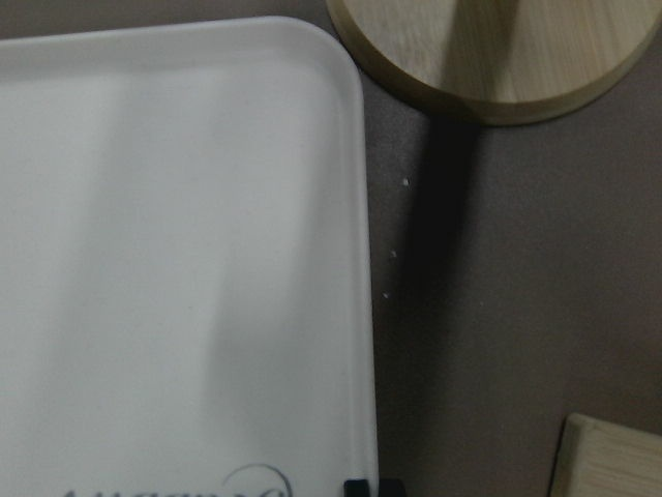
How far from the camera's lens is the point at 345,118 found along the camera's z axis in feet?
0.650

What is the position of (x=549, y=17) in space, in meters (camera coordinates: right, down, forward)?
(0.087, -0.092, 0.191)

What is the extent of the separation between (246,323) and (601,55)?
0.176 m

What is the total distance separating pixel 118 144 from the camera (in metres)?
0.201

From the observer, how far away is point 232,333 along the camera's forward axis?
0.189m

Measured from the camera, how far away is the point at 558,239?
191 mm

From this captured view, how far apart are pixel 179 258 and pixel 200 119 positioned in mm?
59

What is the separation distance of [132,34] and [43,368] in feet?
0.461

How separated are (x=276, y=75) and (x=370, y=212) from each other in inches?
2.83

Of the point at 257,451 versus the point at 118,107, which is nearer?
the point at 257,451

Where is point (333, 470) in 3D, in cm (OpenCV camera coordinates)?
(0.0, 8.4, 18.0)

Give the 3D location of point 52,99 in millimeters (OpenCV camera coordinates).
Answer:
(-121, -63, 206)

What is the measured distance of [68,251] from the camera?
7.70 inches

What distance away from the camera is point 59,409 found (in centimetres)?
18.6

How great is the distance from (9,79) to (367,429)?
211 mm

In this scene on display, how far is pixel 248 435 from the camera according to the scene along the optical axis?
0.183 metres

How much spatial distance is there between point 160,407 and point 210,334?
0.033m

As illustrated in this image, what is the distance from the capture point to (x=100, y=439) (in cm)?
18.4

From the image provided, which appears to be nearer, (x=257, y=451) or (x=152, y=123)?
(x=257, y=451)

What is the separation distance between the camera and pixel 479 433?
0.182 meters
